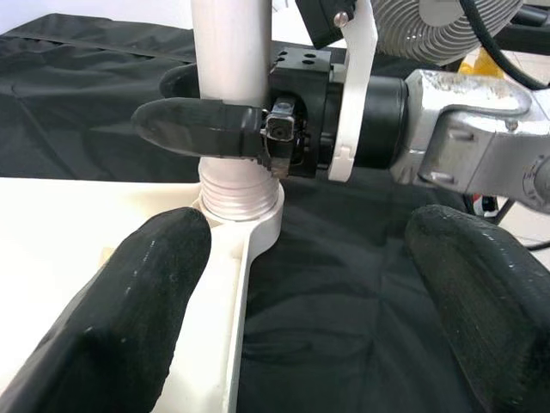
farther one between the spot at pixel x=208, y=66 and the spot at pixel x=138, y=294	the spot at pixel x=208, y=66
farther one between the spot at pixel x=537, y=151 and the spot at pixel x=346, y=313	the spot at pixel x=346, y=313
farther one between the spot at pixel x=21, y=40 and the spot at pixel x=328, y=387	the spot at pixel x=21, y=40
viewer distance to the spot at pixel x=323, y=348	21.9cm
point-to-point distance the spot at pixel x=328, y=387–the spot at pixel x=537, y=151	16.4cm
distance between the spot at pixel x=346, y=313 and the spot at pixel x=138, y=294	19.4cm
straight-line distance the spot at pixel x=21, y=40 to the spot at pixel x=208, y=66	57.2cm
